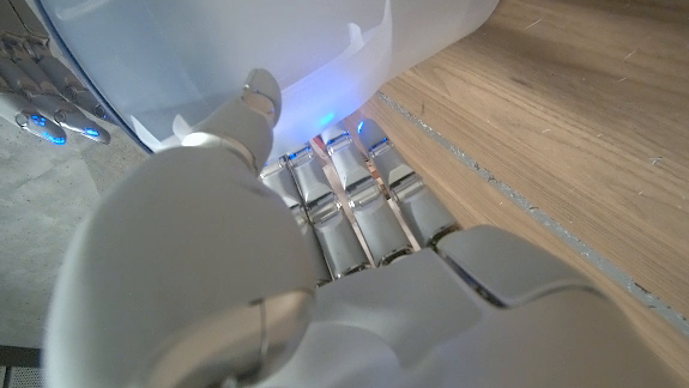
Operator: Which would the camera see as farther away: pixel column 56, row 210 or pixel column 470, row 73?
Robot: pixel column 56, row 210
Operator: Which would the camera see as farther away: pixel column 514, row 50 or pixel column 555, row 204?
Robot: pixel column 555, row 204
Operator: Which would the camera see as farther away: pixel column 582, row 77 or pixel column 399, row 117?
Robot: pixel column 399, row 117
